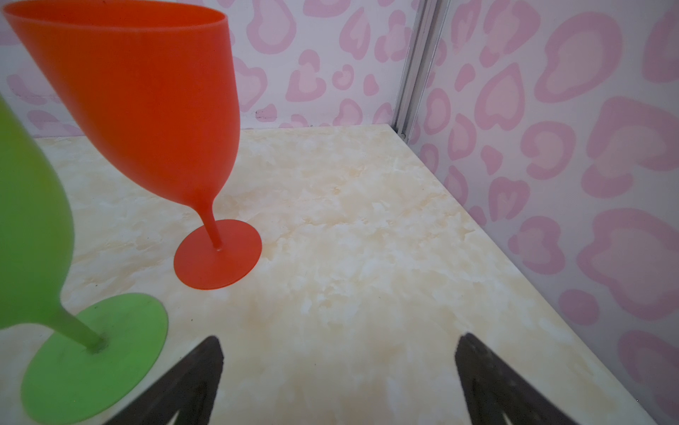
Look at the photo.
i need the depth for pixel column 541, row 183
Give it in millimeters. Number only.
272
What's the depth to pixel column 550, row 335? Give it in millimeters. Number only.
196
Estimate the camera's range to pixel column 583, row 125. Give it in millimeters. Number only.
233
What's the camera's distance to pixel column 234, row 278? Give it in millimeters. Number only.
204
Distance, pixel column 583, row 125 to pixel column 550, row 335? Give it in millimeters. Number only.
190
